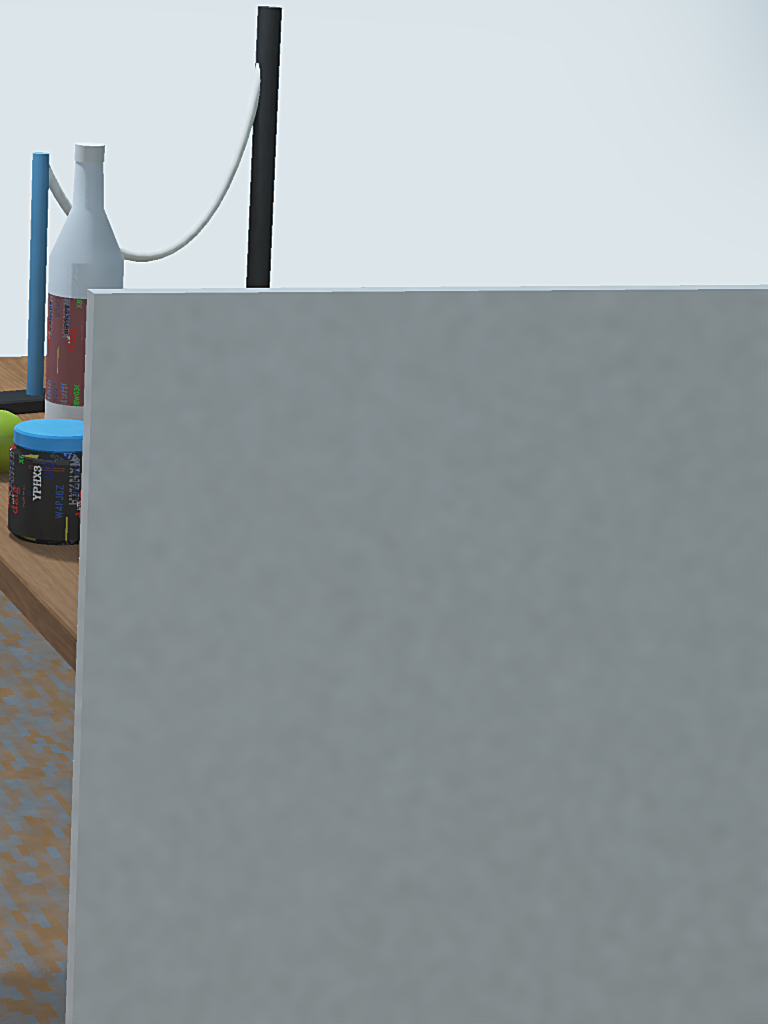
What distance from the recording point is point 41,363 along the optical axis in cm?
314.1

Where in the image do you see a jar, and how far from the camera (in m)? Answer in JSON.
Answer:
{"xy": [46, 481], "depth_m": 2.557}

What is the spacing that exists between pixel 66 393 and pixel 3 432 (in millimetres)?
179

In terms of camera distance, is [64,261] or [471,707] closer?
[471,707]

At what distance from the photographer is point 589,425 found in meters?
2.346

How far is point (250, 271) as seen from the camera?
10.761 ft

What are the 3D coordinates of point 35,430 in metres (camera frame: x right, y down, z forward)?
(-0.305, -0.071, 2.572)

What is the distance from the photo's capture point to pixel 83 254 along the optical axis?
2944 mm

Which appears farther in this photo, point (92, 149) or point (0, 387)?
point (0, 387)

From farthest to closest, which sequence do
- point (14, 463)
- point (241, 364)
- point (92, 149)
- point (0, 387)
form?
point (0, 387) → point (92, 149) → point (14, 463) → point (241, 364)

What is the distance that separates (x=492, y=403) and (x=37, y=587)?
41.9 centimetres

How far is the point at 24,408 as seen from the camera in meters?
3.120

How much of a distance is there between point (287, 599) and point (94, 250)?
2.518 feet

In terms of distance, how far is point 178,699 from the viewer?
2.275 m

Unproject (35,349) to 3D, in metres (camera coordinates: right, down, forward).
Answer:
(-0.371, -0.173, 3.135)

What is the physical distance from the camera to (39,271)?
10.222 ft

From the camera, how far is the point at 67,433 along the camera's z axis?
2.566m

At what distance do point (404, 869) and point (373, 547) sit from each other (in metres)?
0.273
